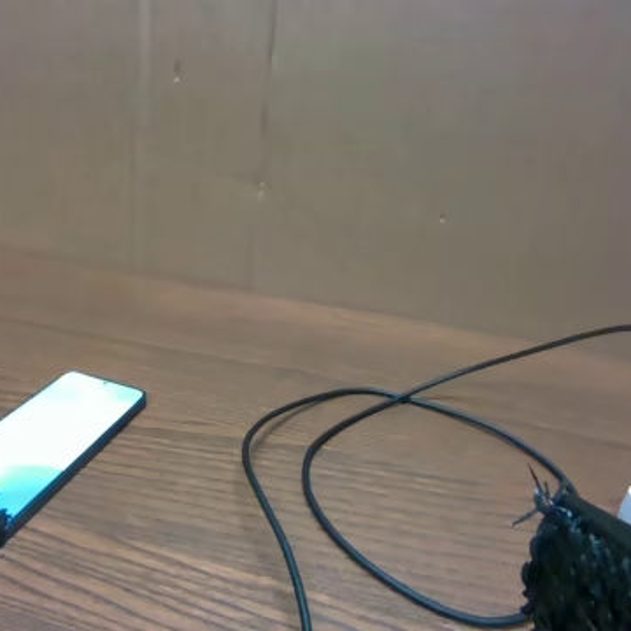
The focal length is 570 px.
> Relative to the hand, does the phone fall on the left or right?
left
> What forward advance puts the fingertips level with the phone? A rough figure will do.
approx. 0.22 m
